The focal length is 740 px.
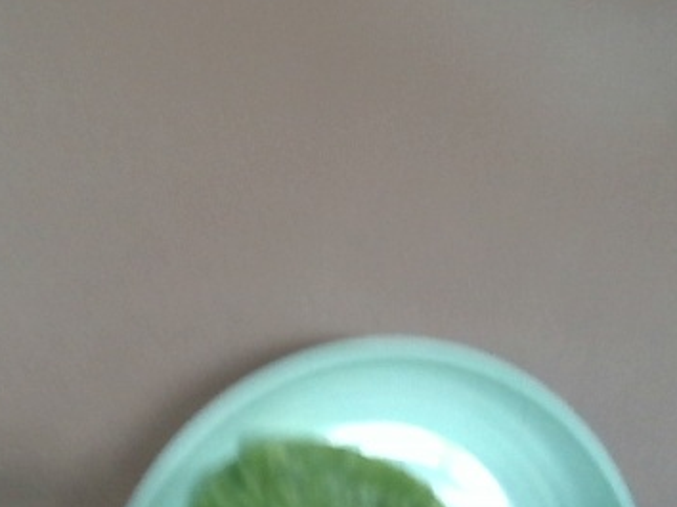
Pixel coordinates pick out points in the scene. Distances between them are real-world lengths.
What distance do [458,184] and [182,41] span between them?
11.3 cm

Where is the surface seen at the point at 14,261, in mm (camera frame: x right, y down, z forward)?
(-105, 2, 234)

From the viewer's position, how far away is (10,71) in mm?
243

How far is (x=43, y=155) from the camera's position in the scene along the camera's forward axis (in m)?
0.242

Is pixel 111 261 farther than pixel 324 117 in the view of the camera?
No

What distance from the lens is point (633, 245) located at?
305 millimetres

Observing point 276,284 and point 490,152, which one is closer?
point 276,284

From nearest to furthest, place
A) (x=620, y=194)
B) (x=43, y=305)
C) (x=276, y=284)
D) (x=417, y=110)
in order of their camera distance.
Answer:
(x=43, y=305) → (x=276, y=284) → (x=417, y=110) → (x=620, y=194)

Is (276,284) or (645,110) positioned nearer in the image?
(276,284)

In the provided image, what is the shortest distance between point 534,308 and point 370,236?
0.071 metres

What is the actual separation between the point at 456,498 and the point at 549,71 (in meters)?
0.170

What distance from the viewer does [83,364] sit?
23.6 centimetres

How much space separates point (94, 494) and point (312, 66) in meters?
0.168

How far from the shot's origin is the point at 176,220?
0.827ft

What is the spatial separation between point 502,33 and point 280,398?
167 millimetres

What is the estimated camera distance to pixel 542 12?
1.009 ft

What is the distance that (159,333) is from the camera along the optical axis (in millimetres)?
245

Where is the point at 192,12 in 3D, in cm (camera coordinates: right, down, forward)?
(-5.2, -8.5, 26.5)

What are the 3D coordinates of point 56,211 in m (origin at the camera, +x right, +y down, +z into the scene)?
(-0.093, -0.014, 0.241)

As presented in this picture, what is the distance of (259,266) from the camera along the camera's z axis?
25.8 centimetres

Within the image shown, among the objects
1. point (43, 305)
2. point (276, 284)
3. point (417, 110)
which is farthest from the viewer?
point (417, 110)

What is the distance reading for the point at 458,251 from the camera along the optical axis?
28.1cm

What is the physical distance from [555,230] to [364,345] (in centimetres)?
9.5
